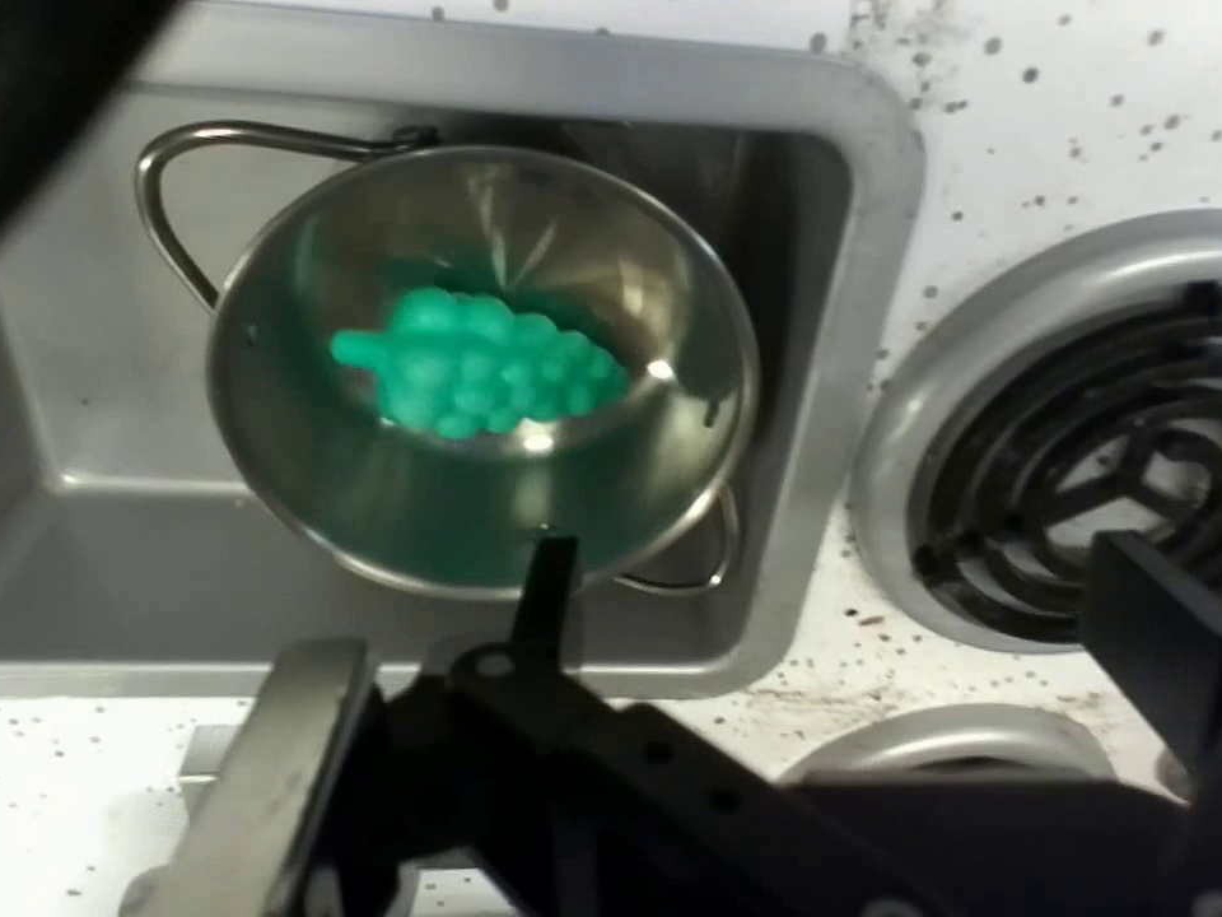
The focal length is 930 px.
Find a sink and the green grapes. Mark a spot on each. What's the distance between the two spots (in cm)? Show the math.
Sink: pixel (158, 573), depth ~ 29.3 cm
Green grapes: pixel (481, 364), depth ~ 22.0 cm
Offset across the image ~ 13.0 cm
Depth offset = 29.3 - 22.0 = 7.3 cm
Straight-line distance = sqrt(offset across the image**2 + depth offset**2) = sqrt(13.0**2 + 7.3**2) = 14.9 cm
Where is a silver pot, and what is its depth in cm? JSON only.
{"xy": [461, 527], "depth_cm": 24.4}
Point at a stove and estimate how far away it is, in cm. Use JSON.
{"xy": [1122, 478], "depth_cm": 23.9}
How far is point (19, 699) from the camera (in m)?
0.269
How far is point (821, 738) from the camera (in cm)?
31.1
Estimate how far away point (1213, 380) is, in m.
0.222
